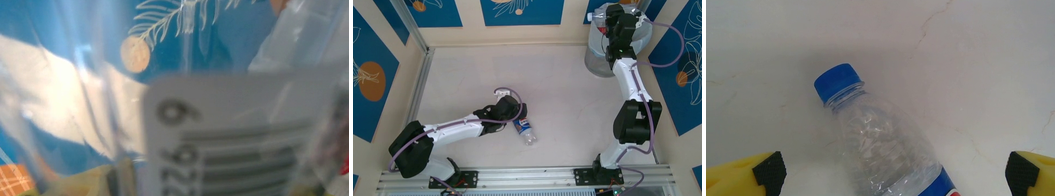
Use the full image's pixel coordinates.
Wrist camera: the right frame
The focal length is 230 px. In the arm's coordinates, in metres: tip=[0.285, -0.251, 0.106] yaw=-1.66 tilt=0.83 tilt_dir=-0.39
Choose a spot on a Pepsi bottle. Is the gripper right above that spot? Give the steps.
Pepsi bottle: at (890, 160)
Where the gripper would land: (869, 160)
Error right in the picture ≈ 0.013 m
Error up in the picture ≈ 0.001 m
Picture right, in the arm's axes = (cos(yaw), sin(yaw)) = (cos(-1.66), sin(-1.66)) = (-0.089, -0.996)
Picture up, in the arm's axes = (-sin(yaw), cos(yaw)) = (0.996, -0.089)
Move = error right · picture right + error up · picture up = 0.013 · (-0.089, -0.996) + 0.001 · (0.996, -0.089) = (0.000, -0.013) m
Target = tip + move = (0.285, -0.251) + (0.000, -0.013) = (0.285, -0.264) m
Length of the move = √(0.000² + (-0.013)²) = 0.013 m
Lined up (within 0.02 m)? 0.013 < 0.02, so yes
